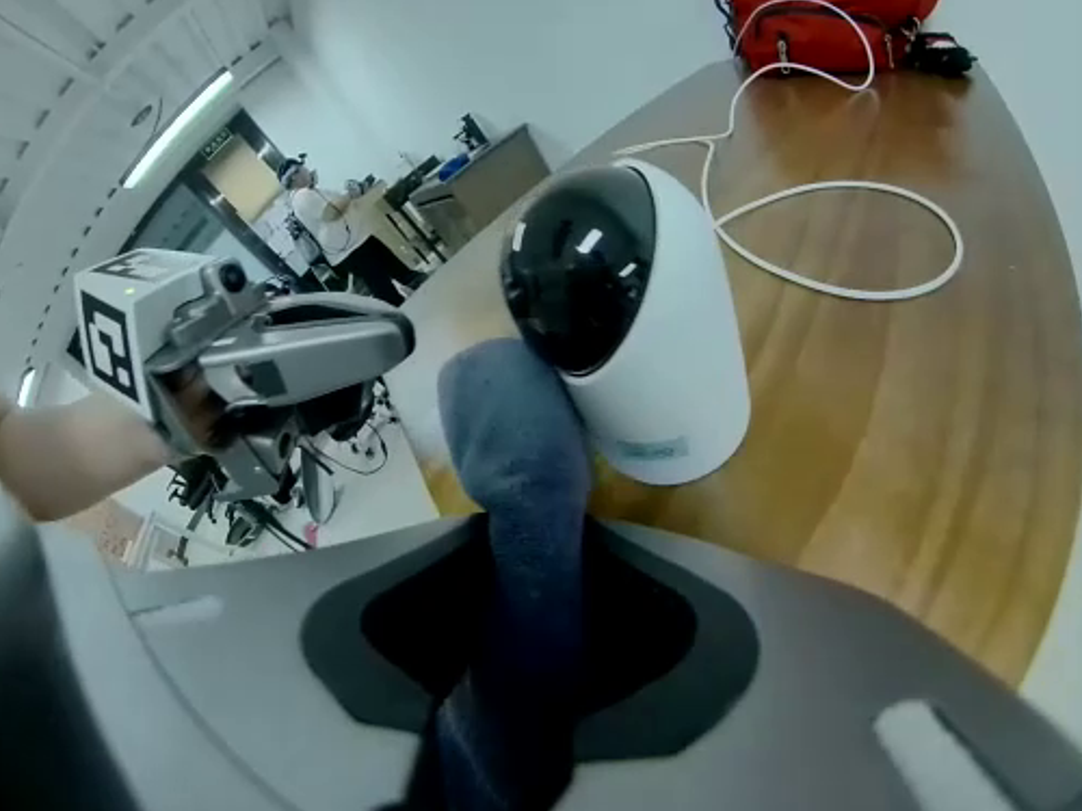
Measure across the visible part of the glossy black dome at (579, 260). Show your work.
Real size ≈ 6.5 cm
Edges: (535, 349), (626, 167)
Size in pixels = sqrt((626 - 535)^2 + (349 - 167)^2) = 203 px
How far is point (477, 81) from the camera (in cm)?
123.8
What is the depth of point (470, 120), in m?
1.49
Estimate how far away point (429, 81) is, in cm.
143.3
